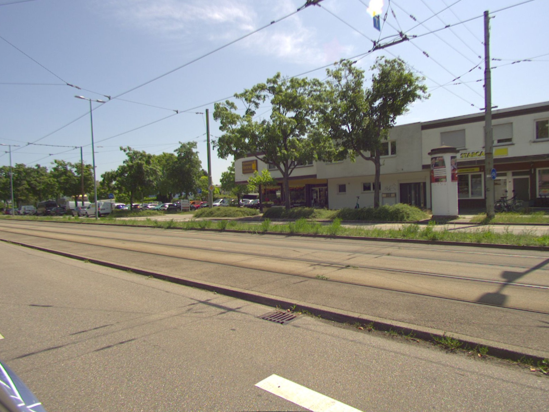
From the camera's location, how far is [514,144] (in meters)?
22.9

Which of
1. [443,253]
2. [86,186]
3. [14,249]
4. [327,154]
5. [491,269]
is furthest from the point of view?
[86,186]

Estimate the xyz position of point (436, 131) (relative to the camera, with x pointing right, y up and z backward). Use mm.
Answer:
(12455, 5554, -26179)

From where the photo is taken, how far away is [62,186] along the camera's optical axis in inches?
2374

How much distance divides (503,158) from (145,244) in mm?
23494

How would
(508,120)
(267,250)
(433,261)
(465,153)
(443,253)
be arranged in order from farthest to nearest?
(465,153) > (508,120) > (267,250) > (443,253) > (433,261)

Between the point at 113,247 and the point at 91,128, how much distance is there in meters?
20.1

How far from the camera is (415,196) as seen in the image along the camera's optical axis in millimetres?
29730

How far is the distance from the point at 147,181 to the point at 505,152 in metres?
39.9

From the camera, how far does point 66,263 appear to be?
9.71 meters

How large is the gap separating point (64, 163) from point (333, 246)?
62909 mm

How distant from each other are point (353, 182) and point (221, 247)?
23.9 metres

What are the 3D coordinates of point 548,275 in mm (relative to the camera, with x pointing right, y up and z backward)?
(4791, -1172, -5938)

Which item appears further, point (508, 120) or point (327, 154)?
point (327, 154)

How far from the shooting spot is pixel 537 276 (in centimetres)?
590

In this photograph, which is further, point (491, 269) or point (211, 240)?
point (211, 240)

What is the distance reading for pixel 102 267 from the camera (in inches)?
355

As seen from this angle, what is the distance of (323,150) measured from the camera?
3043cm

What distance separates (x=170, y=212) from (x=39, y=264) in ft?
123

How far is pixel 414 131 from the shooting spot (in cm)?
2715

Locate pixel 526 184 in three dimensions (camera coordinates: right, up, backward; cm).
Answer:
(1847, 150, -2489)

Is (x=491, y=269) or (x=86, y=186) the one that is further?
(x=86, y=186)

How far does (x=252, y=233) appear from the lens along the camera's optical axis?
48.8 ft
